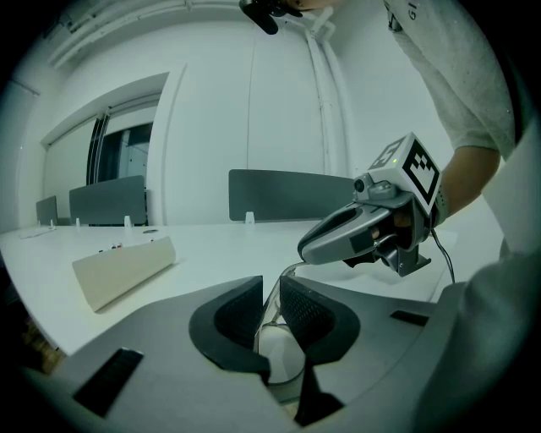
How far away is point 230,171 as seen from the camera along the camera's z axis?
549mm

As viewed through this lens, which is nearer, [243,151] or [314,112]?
[243,151]

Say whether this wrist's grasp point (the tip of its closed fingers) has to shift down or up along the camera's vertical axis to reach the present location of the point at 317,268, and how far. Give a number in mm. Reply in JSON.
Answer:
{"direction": "down", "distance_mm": 41}

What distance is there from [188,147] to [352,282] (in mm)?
859

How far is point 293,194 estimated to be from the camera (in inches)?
24.88

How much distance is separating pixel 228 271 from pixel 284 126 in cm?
85.3

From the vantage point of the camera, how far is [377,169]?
0.12 metres

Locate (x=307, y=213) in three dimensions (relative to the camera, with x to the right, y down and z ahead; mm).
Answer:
(194, -8, 665)

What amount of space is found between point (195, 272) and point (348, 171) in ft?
3.37

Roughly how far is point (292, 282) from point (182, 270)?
8.05 inches

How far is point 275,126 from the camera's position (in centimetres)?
70.3

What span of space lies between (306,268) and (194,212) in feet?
2.13

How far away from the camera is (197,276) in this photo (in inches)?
7.06

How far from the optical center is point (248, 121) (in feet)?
2.15

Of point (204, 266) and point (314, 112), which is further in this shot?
point (314, 112)

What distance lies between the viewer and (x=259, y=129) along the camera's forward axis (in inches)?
26.76

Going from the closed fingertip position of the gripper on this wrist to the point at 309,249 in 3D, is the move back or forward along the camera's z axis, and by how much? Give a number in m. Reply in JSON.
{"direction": "forward", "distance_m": 0.022}

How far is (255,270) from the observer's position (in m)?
0.21

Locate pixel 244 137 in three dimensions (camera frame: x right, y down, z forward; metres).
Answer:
(-0.150, -0.448, 0.663)

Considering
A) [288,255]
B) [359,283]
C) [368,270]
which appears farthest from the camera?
[288,255]

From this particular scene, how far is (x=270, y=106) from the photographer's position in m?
0.68

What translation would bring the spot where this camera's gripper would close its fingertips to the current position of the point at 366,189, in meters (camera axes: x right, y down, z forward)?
(0.115, -0.086, 0.031)

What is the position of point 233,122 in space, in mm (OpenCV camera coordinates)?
(-216, -543, 636)

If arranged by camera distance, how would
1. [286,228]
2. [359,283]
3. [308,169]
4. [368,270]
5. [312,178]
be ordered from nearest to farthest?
1. [359,283]
2. [368,270]
3. [286,228]
4. [312,178]
5. [308,169]

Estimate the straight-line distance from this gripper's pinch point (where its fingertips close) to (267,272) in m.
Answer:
0.10

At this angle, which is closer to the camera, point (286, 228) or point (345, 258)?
point (345, 258)

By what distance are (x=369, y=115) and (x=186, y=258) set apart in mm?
1362
